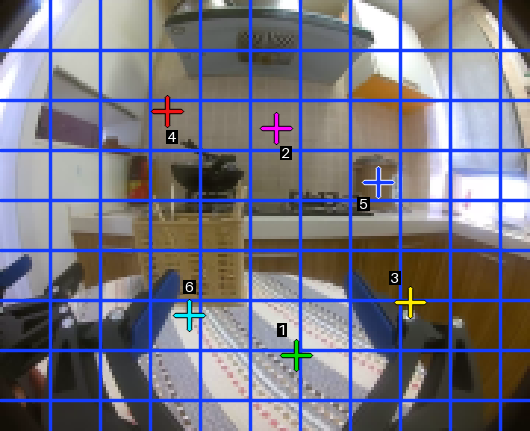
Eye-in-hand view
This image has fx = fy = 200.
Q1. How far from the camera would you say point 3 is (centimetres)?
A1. 64.0 centimetres

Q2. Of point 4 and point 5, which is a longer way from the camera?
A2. Point 4

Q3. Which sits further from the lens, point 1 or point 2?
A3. Point 2

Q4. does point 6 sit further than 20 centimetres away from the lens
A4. Yes

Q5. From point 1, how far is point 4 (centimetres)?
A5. 125.3 centimetres

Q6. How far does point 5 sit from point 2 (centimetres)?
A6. 61.0 centimetres

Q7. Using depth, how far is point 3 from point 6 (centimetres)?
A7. 84.8 centimetres

